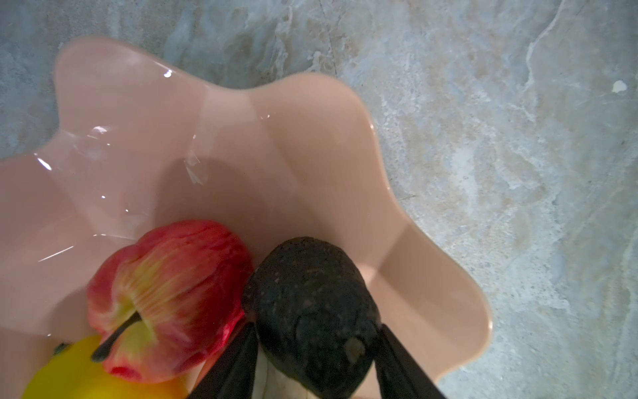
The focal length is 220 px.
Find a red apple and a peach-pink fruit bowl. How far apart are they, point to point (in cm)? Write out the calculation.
Red apple: pixel (165, 293), depth ≈ 8.6 cm
Peach-pink fruit bowl: pixel (311, 138), depth ≈ 9.8 cm
Offset in the image plane ≈ 8.1 cm
Depth offset = 9.8 − 8.6 = 1.2 cm
Total distance = √(offset in the image plane² + depth offset²) = √(8.1² + 1.2²) = 8.2 cm
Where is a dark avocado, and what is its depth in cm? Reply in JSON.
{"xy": [311, 304], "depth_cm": 7.6}
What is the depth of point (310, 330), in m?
0.072
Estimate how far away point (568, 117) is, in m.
0.143
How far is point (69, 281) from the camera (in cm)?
12.9
